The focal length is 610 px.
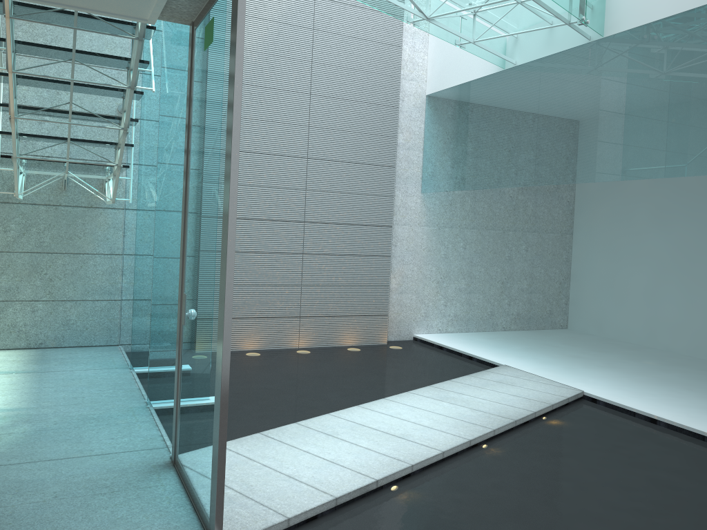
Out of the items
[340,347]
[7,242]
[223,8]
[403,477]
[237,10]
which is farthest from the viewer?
[340,347]

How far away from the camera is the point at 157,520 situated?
90.7 inches

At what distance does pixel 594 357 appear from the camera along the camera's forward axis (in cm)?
599

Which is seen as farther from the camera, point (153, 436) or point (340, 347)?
point (340, 347)

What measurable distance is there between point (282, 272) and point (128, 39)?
2.48 m

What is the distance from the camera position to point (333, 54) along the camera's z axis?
237 inches

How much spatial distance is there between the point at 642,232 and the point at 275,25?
4.55 m

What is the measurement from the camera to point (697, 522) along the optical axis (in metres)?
2.64

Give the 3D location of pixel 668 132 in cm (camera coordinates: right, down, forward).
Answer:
(208, -74, 404)

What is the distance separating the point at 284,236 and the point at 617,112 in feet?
10.1

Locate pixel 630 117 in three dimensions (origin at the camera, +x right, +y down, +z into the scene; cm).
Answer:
(195, -89, 432)

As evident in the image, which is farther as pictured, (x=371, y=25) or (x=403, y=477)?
(x=371, y=25)

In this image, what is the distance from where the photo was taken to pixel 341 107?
6087mm

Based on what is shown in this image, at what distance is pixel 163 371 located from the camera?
10.7 feet

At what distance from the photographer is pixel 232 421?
3675mm

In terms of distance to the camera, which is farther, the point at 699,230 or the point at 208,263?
the point at 699,230

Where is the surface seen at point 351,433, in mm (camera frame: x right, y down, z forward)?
(-10, 1052, 3400)

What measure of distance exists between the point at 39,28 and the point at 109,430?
11.6 feet

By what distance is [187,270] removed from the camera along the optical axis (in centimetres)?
273

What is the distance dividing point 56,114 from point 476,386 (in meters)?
3.50

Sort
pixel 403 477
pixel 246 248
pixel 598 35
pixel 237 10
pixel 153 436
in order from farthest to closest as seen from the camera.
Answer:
pixel 246 248 > pixel 598 35 > pixel 153 436 > pixel 403 477 > pixel 237 10

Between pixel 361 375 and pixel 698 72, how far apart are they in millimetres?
3232

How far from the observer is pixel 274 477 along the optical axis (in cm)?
274
